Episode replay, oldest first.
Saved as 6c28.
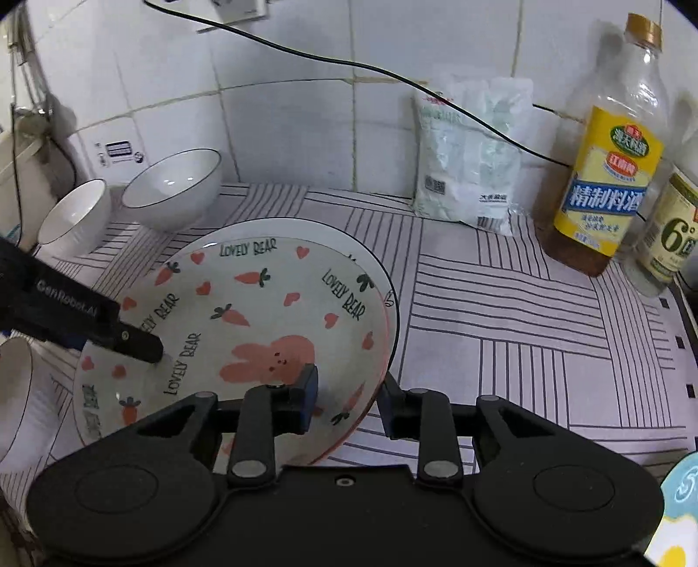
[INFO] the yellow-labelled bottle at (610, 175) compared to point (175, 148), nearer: the yellow-labelled bottle at (610, 175)
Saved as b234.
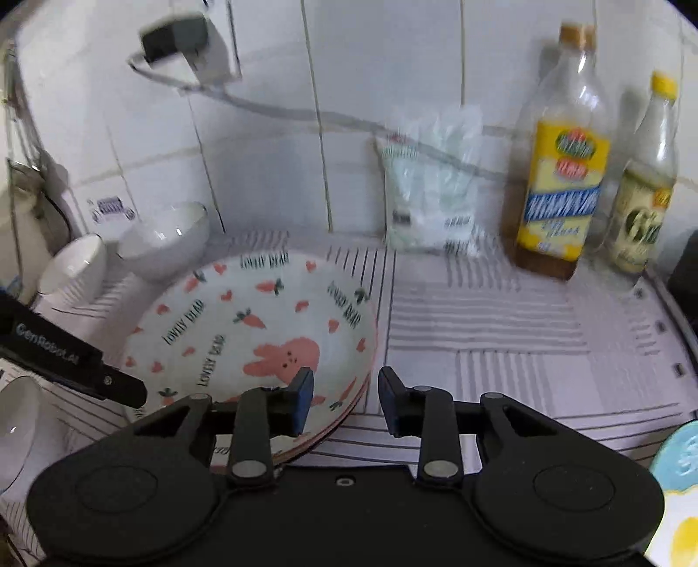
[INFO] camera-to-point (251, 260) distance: 11.4 inches
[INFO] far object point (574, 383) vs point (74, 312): point (74, 312)
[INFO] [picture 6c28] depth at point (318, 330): 7.5 inches
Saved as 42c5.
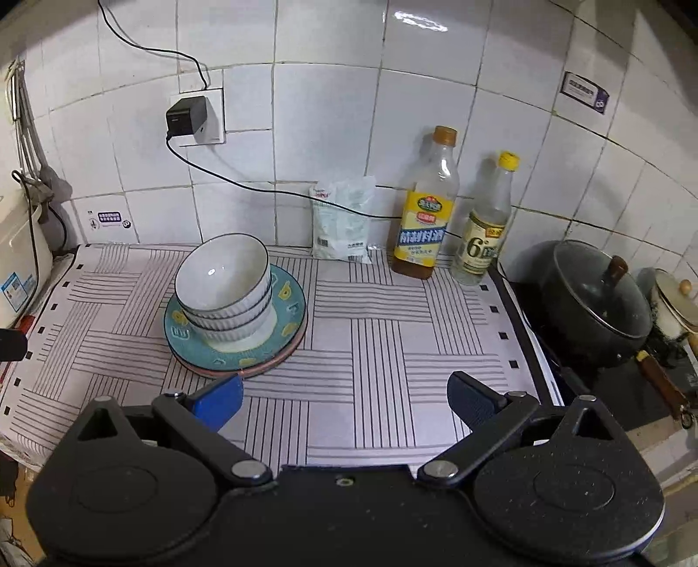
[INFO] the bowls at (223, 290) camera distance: 15.3 inches
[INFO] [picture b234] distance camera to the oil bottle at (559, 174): 8.9 inches
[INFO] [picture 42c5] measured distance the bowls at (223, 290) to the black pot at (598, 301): 24.4 inches
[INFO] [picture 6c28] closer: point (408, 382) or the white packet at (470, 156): point (408, 382)
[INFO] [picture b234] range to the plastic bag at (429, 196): 11.3 inches
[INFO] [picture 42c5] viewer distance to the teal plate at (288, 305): 17.8 inches
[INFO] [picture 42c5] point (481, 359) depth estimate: 17.9 inches
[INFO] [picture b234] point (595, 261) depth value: 11.7 inches
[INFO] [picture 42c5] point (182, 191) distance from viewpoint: 19.8 inches
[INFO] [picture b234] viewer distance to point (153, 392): 8.1 inches
